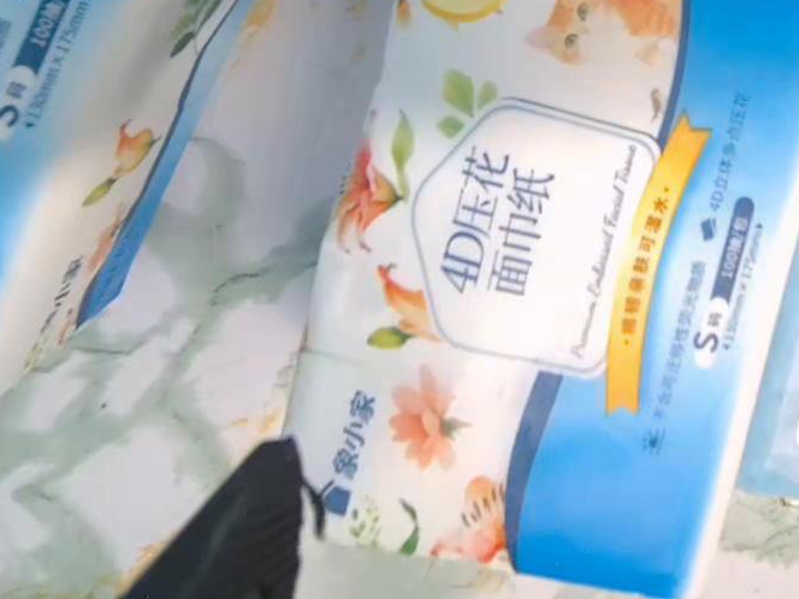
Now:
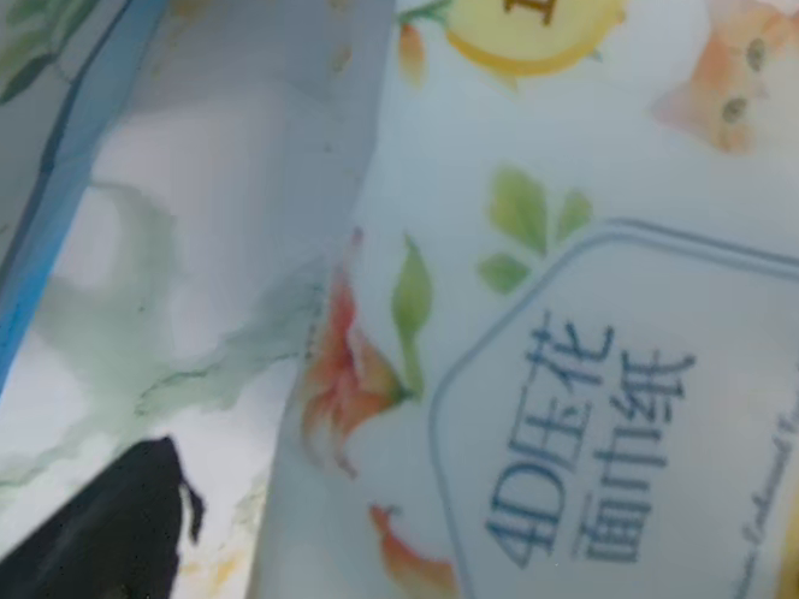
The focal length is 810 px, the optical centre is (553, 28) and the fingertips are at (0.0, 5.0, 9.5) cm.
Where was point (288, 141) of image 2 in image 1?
[321, 108]
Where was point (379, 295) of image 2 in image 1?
[384, 144]
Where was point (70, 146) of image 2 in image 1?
[192, 96]
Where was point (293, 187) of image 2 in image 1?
[323, 138]
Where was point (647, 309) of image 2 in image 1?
[527, 147]
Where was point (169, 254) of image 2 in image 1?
[239, 189]
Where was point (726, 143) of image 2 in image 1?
[566, 58]
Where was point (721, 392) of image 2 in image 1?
[569, 197]
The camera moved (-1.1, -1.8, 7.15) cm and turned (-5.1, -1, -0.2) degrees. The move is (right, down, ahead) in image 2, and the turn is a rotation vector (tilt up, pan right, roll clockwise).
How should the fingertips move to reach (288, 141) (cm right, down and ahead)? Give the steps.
Same point in image 1: (321, 108)
Lens distortion: small
Corrected for the turn = (321, 108) rotated by (5.1, 1, 0.2) degrees = (337, 35)
Shift in y = 35 − 141 = -106 px
Pixels from centre = 35 − 28 = 7 px
Depth = (focal length × move down − pixels from centre × move ahead) ÷ shift = (810 × (-1.8) − 7 × 7.15) ÷ (-106) = (-1458 − 50.05) ÷ (-106) = -1508.05 ÷ (-106) = 14.2 cm
Right of the camera = (x − centre x) × depth ÷ focal length = (288 − 553) × 14.2 ÷ 810 = -4.6 cm
Down from the camera = (y − centre y) × depth ÷ focal length = (141 − 28) × 14.2 ÷ 810 = 2.0 cm
From the fingertips = (right, down, depth) − fingertips = (-4.6, 2.0, 14.2) − (0.0, 5.0, 9.5) = (-4.6, -3.0, 4.7) cm
Between the fingers? no
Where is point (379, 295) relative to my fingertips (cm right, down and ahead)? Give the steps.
Same point in image 1: (384, 144)
Lens distortion: small
Corrected for the turn = (384, 144) rotated by (5.1, 1, 0.2) degrees = (400, 70)
Shift in y = 70 − 295 = -225 px
Pixels from centre = 70 − 28 = 42 px
Depth = (focal length × move down − pixels from centre × move ahead) ÷ shift = (810 × (-1.8) − 42 × 7.15) ÷ (-225) = (-1458 − 300.3) ÷ (-225) = -1758.3 ÷ (-225) = 7.8 cm
Right of the camera ≈ -1.7 cm
Down from the camera ≈ 2.4 cm
From the fingertips = (right, down, depth) − fingertips = (-1.7, 2.4, 7.8) − (0.0, 5.0, 9.5) = (-1.7, -2.6, -1.7) cm
Between the fingers? no
